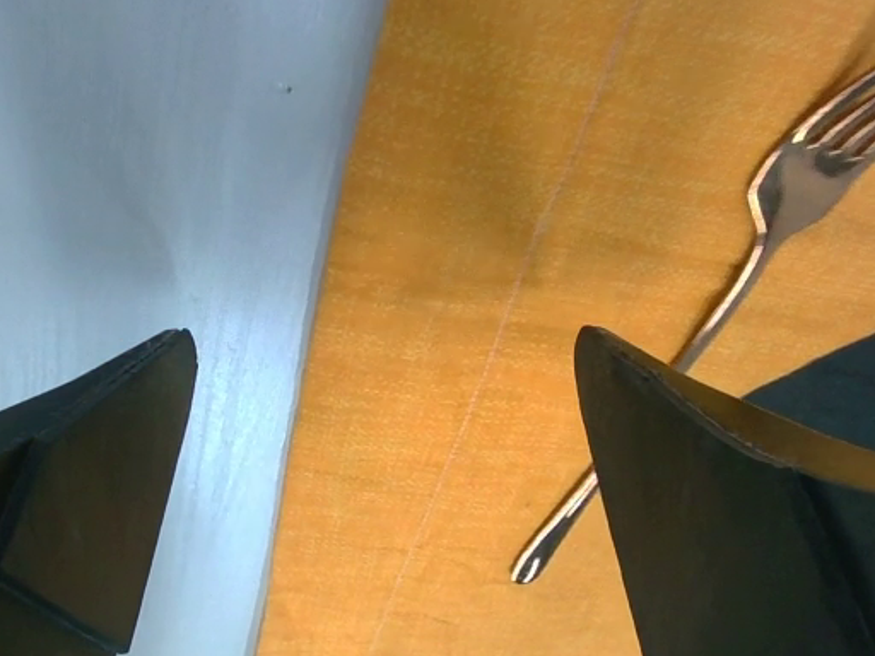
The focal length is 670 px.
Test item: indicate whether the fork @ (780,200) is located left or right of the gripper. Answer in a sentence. Aligning the TCP with the fork @ (780,200) requires a shift to the right.
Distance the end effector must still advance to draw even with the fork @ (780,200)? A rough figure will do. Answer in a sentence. The forward offset of the fork @ (780,200) from the gripper's fingertips along the tool axis is 3 cm.
